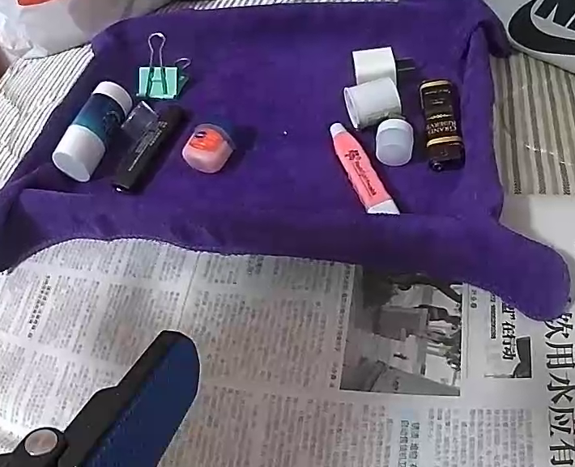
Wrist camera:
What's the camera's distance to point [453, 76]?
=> About 0.331 m.
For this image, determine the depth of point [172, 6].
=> About 0.502 m.
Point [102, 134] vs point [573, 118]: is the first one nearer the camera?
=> No.
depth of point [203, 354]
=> About 0.273 m.
